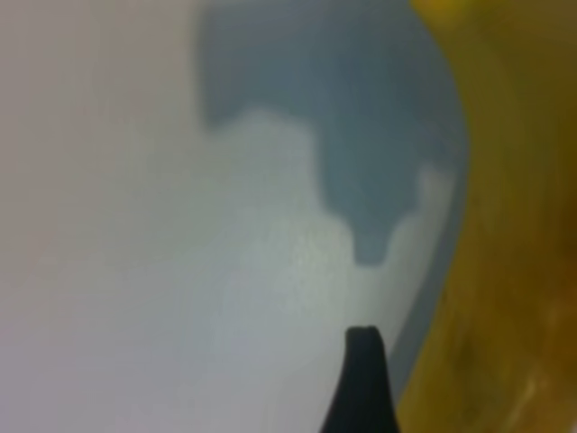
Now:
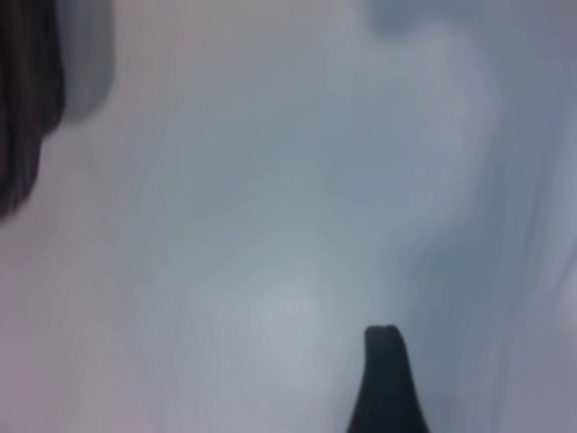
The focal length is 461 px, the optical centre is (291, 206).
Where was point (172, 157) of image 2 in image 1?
out of view
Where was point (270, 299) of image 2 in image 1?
out of view
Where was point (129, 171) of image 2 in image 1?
out of view
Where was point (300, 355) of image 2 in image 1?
out of view
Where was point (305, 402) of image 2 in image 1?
out of view
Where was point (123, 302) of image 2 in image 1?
out of view
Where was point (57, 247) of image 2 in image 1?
out of view
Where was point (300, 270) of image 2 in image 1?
out of view
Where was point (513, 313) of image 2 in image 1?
out of view
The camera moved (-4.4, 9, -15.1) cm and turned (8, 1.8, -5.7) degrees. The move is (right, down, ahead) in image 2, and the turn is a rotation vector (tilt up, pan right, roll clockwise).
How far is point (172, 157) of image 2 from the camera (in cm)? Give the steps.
In image 1: out of view, so can't triangulate
Depth by eye ≈ 32.7 cm
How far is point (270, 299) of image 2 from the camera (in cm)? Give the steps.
In image 1: out of view, so can't triangulate
Depth by eye ≈ 33.1 cm
